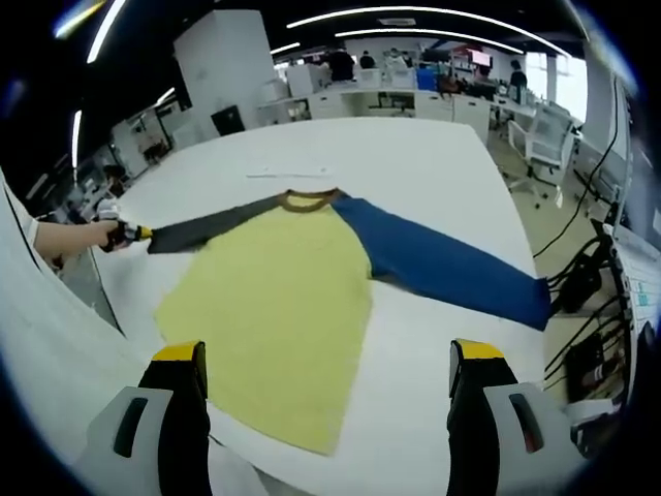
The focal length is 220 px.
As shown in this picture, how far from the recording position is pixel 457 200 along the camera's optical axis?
38.5 cm

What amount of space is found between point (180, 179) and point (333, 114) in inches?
73.15

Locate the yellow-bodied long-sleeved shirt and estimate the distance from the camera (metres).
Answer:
[274, 310], 0.293 metres

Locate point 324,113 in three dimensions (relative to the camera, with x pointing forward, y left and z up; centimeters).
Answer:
(211.2, 3.0, 150.9)

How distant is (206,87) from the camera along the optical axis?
2.182m

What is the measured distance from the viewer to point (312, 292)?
0.994ft

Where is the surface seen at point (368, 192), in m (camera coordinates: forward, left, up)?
(0.449, -0.086, 0.118)

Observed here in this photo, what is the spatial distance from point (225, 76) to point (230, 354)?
3.378 metres

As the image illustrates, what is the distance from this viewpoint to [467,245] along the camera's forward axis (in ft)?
0.992

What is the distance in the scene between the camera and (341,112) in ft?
6.733

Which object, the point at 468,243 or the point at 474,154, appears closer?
the point at 468,243

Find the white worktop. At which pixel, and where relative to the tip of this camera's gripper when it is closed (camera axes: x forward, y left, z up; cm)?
[413, 165], offset (37.6, -21.0, 26.7)

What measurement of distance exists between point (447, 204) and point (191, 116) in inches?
152.82

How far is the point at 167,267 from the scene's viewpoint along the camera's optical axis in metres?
0.409

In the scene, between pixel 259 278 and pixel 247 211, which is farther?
pixel 247 211

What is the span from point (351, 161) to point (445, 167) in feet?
0.840

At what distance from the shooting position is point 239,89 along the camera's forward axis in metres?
2.239

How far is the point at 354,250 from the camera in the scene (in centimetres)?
34.1

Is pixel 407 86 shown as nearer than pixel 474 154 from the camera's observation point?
No
